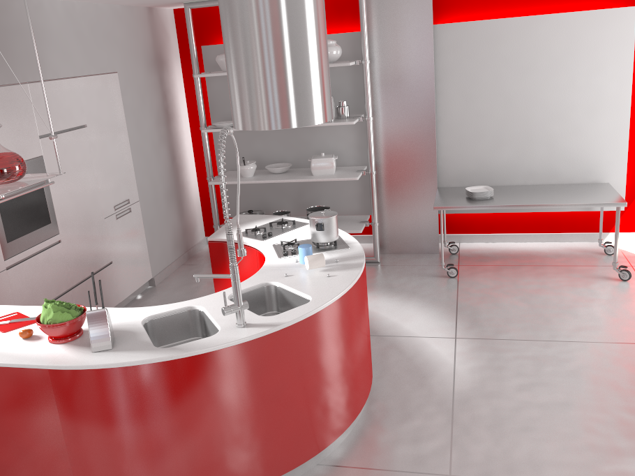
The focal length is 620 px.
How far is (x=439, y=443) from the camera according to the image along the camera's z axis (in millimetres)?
3365

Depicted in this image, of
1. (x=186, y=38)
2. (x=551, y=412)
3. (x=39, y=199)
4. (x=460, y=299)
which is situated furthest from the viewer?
(x=186, y=38)

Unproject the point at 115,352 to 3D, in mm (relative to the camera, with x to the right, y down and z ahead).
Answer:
(-902, 510, 2765)

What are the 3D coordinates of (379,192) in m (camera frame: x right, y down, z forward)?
(0.62, -0.46, 6.19)

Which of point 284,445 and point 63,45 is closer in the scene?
point 284,445

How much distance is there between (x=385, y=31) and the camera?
5.70 metres

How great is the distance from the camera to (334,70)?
5.98 m

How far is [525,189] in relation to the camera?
5.70m

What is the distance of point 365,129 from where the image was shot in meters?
6.09

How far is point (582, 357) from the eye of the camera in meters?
4.10

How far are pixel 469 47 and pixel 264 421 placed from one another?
409 centimetres

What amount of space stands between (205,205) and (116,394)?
4.51 meters

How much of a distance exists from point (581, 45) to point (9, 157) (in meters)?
4.76

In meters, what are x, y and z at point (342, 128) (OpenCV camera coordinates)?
(0.25, -1.09, 6.14)

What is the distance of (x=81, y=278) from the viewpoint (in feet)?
16.1

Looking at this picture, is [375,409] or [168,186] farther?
[168,186]

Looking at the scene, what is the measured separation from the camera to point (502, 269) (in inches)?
224

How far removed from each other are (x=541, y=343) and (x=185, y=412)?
2.65m

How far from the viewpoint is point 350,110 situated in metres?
6.07

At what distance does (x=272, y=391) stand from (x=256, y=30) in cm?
201

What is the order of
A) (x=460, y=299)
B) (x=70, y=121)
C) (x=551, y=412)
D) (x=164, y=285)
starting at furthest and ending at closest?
(x=164, y=285) > (x=460, y=299) > (x=70, y=121) > (x=551, y=412)

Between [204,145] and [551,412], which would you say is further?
[204,145]

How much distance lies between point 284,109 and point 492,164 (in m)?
2.95
